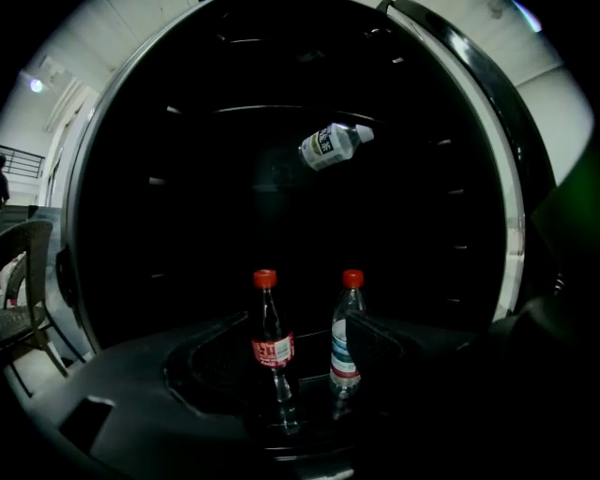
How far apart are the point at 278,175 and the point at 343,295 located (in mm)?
303

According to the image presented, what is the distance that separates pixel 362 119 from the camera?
0.11m

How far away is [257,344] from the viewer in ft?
0.50

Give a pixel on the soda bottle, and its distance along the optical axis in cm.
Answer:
[272,344], 15.0 cm

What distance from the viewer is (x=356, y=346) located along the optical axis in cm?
7.0

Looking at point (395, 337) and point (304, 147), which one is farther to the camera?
point (304, 147)

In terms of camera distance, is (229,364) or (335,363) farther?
(335,363)

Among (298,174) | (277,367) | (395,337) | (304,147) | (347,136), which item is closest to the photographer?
(395,337)

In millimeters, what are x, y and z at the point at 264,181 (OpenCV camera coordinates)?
(-84, -150, 326)

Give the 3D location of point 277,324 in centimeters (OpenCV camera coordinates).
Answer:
(-2.6, 10.0, 15.4)

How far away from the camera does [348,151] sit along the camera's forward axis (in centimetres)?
20.0

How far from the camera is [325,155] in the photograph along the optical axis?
209 mm

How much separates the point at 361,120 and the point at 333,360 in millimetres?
365

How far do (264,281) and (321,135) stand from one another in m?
0.24

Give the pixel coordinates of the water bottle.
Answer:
(340,337)

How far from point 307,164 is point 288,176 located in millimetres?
106

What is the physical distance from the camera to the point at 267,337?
0.15 meters

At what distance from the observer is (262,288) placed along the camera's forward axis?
0.16 meters

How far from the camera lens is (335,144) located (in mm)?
192
